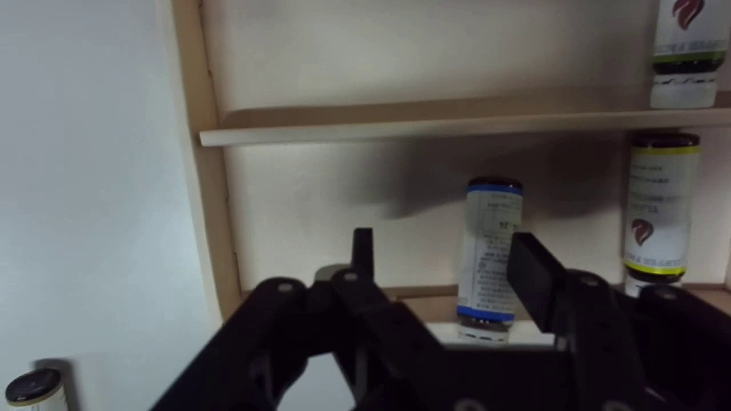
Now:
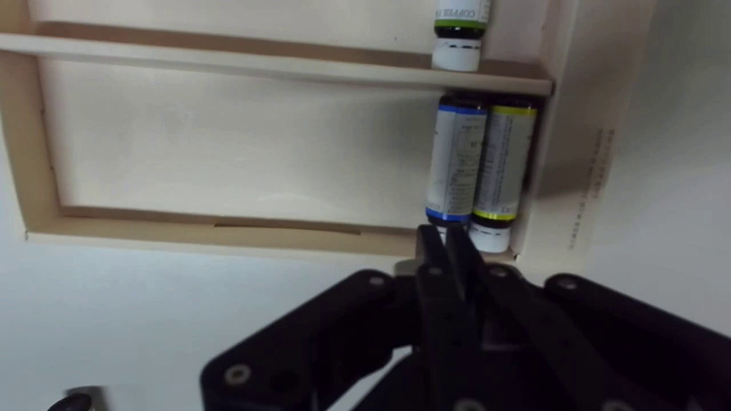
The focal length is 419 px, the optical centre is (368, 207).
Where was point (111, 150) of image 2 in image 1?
[292, 230]
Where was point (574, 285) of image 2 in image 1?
on the gripper
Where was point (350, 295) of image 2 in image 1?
on the gripper
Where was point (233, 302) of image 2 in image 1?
hidden
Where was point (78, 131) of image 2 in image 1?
[260, 214]
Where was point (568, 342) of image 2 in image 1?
on the gripper
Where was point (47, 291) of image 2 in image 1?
hidden
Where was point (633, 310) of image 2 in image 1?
on the gripper
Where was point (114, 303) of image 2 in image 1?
hidden
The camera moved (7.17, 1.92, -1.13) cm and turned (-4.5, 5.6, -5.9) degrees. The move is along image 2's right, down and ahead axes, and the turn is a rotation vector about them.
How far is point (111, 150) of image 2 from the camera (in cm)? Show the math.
Match in image 1: (292, 230)
Lens distortion: small
Corrected for the turn = (292, 230) rotated by (4.5, -5.6, 5.9) degrees = (249, 187)
Shift in x = 249 - 111 = 138 px
Pixels from centre = 249 - 368 = -119 px
Depth = (focal length * move right - pixels from centre * move ahead) / shift = (419 * 7.17 - (-119) * (-1.13)) / 138 = (3004.23 - 134.47) / 138 = 2869.76 / 138 = 20.8 cm
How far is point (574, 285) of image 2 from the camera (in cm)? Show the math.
Match in image 1: it moves with the camera, so can't triangulate
Depth by eye ~ 11.9 cm
